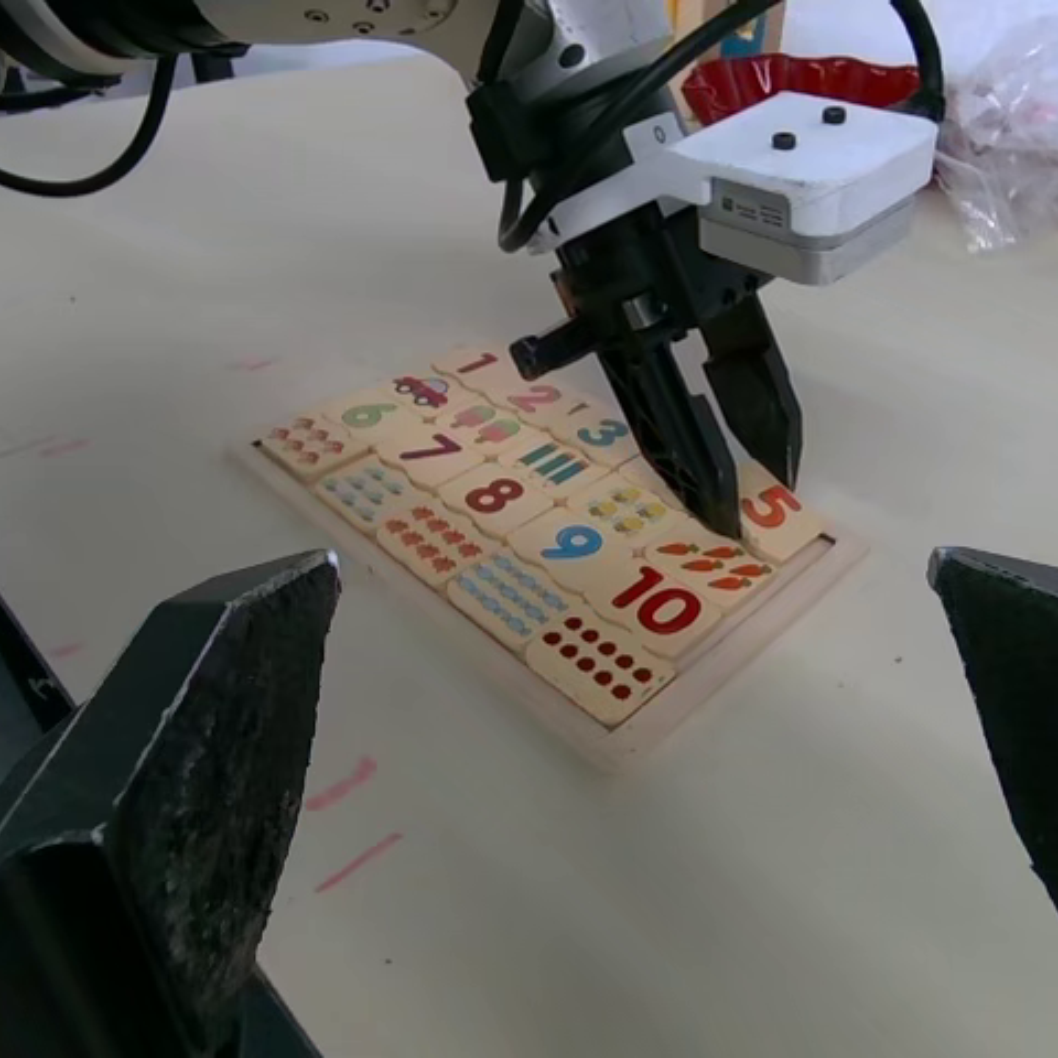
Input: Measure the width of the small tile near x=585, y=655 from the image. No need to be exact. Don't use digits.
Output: thirty-six millimetres
